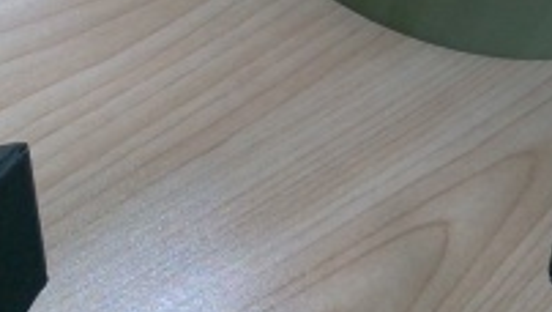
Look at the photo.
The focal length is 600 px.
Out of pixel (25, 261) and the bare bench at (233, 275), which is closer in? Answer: pixel (25, 261)
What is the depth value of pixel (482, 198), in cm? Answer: 15.8
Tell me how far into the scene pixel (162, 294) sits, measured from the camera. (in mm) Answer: 132
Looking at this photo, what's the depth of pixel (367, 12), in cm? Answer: 19.6
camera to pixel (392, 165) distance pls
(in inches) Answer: 6.4
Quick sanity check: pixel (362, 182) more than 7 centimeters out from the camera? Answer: yes
